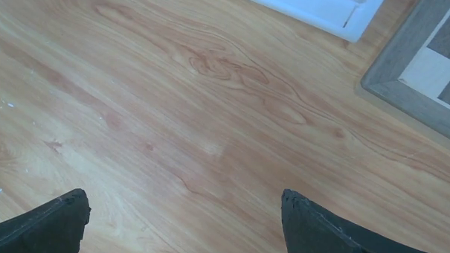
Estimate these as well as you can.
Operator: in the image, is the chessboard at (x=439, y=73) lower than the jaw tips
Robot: no
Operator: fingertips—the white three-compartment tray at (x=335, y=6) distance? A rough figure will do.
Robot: 0.22 m
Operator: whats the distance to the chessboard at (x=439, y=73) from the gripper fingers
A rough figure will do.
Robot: 0.25 m
